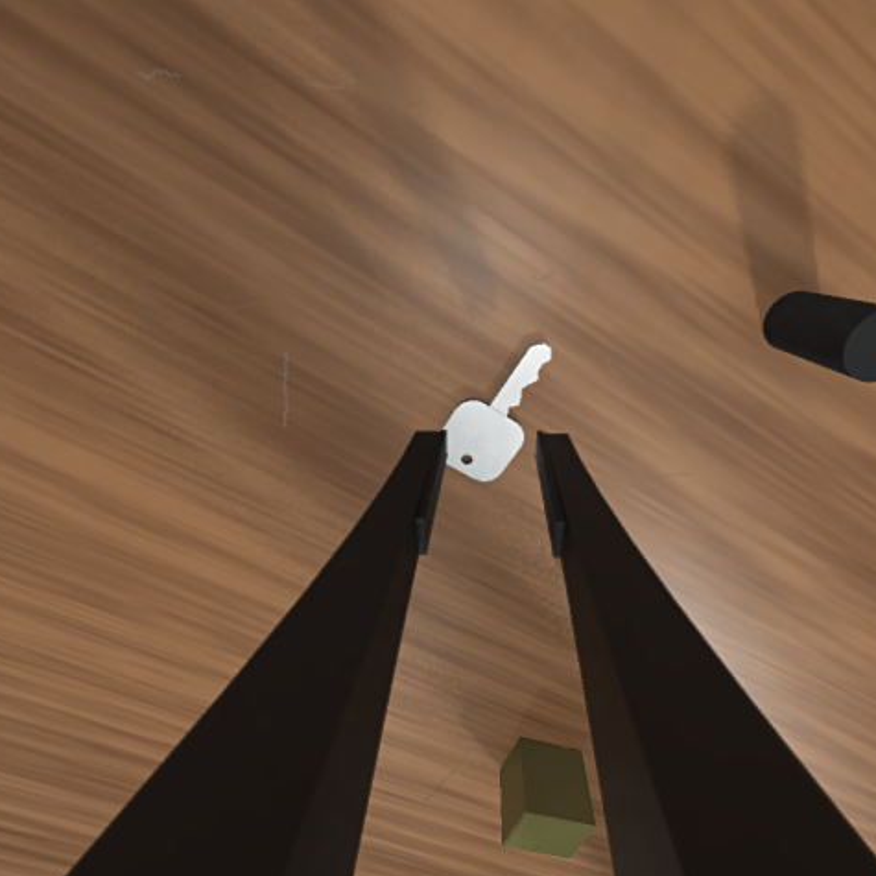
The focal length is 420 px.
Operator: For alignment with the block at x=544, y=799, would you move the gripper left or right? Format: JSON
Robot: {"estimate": "right"}
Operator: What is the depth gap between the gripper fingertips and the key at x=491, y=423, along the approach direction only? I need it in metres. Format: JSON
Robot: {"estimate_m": 0.021}
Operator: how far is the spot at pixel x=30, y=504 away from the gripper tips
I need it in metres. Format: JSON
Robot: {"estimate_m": 0.169}
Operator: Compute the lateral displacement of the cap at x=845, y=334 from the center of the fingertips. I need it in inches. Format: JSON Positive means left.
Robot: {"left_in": -3.4}
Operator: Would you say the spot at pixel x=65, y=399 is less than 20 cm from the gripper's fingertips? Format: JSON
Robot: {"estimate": true}
